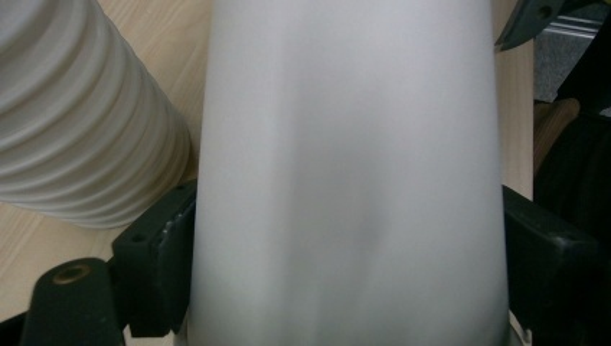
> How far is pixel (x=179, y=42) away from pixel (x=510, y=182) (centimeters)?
23.6 cm
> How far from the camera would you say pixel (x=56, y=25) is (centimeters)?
9.5 cm
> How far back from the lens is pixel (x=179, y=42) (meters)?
0.224 m
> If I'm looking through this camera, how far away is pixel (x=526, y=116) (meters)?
0.196 m
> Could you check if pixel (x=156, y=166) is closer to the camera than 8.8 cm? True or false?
false
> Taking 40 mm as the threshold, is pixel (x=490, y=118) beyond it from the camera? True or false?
true
